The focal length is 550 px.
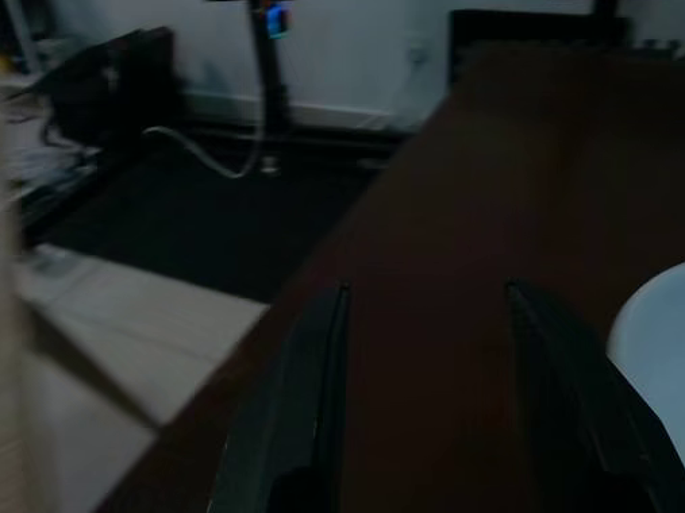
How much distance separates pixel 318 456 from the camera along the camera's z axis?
6.9cm

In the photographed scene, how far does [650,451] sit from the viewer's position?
2.69 inches

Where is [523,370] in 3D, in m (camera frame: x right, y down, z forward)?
(0.032, 0.020, 0.095)

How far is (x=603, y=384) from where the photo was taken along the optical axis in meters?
0.076

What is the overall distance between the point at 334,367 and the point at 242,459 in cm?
1.8

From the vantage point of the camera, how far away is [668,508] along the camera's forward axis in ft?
0.209

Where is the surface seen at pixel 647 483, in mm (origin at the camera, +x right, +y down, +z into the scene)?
(36, 27, 65)

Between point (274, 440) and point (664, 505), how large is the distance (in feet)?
0.153

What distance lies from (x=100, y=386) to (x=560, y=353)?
2.316ft

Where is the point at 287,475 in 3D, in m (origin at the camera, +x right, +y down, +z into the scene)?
(-0.006, 0.026, 0.067)

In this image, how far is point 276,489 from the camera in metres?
0.067

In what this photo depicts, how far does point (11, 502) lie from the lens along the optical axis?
194 millimetres

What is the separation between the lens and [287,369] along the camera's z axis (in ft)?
0.259

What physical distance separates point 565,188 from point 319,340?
0.318 metres

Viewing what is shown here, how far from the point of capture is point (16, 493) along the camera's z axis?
0.644 feet

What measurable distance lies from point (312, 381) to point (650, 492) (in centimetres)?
4.4

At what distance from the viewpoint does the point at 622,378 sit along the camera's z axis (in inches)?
3.12
